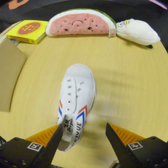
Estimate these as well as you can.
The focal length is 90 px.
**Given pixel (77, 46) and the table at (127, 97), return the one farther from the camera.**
pixel (77, 46)

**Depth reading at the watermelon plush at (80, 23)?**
23.7 cm

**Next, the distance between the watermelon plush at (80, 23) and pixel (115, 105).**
32.4 cm

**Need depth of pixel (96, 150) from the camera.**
15.8 cm

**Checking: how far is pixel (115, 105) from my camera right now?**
20.8 cm

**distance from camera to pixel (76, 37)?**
30.9 cm

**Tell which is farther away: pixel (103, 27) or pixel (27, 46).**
pixel (27, 46)

